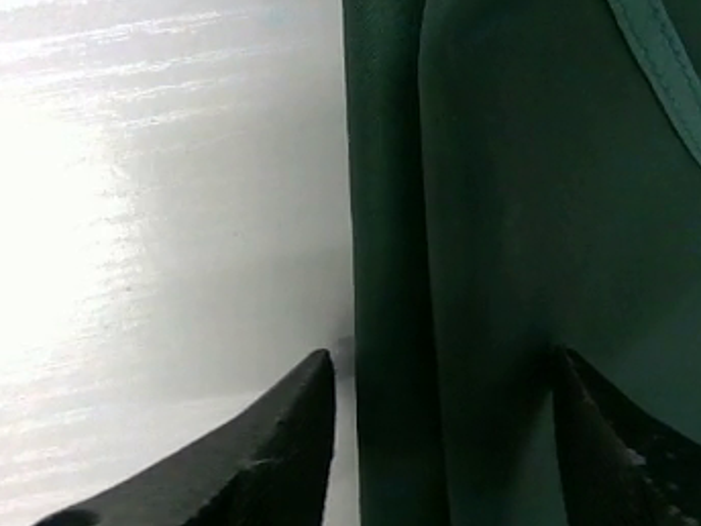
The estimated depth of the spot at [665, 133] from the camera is 142 millimetres.
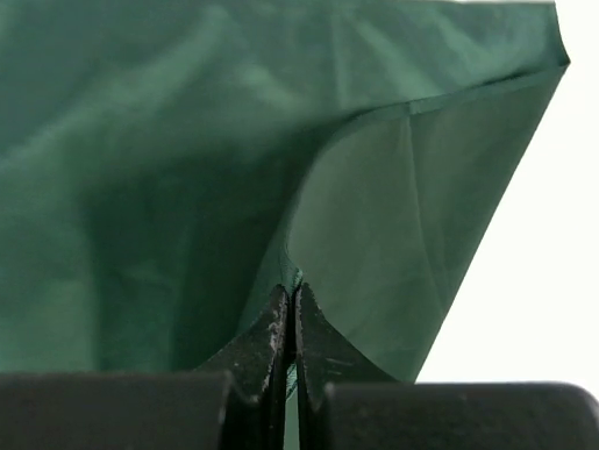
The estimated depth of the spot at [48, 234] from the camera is 200 millimetres.
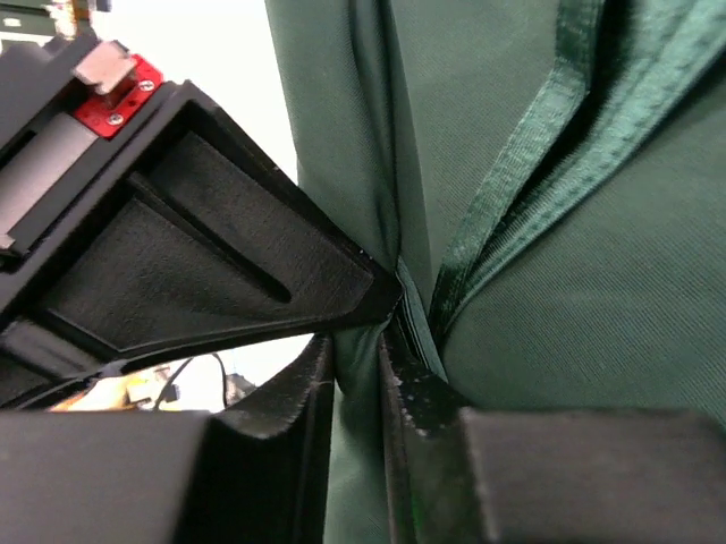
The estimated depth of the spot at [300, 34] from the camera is 116 millimetres.
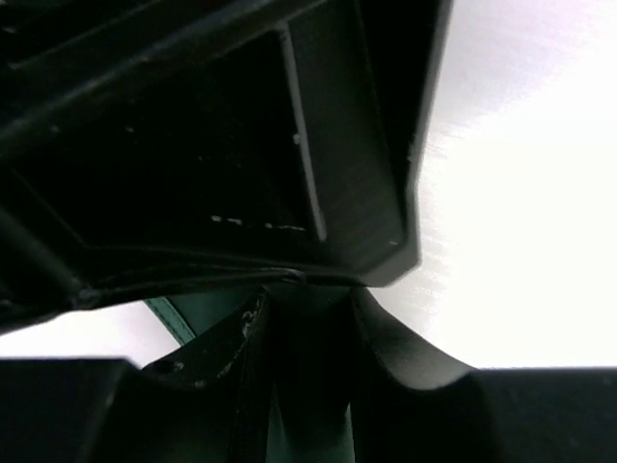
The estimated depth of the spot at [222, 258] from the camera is 77 millimetres.
